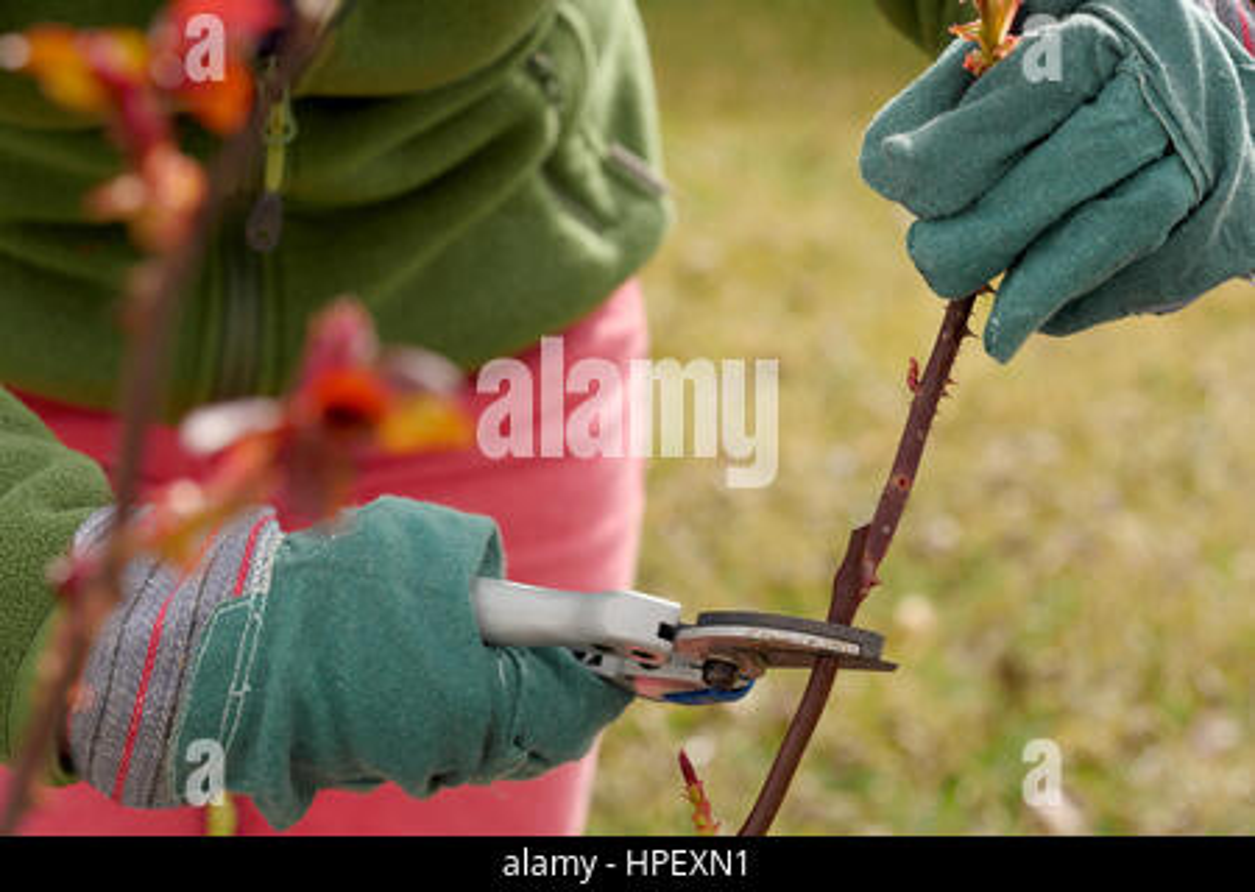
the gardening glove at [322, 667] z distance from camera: 0.72 meters.
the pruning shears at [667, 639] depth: 0.73 meters.
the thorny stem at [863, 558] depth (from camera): 0.70 meters.
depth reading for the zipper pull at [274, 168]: 0.90 meters.
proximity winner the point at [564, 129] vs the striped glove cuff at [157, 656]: The striped glove cuff at [157, 656].
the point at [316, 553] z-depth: 0.74 meters.
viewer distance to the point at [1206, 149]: 0.73 meters.
